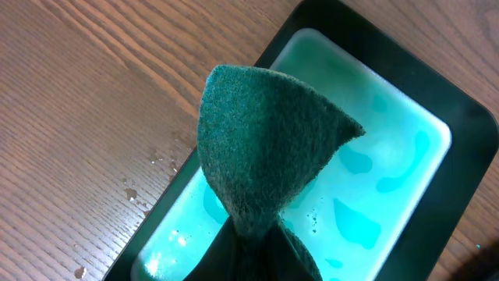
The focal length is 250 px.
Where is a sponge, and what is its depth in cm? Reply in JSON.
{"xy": [274, 129], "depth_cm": 8.5}
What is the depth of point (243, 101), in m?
0.088
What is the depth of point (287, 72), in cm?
21.5
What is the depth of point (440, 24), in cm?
23.8
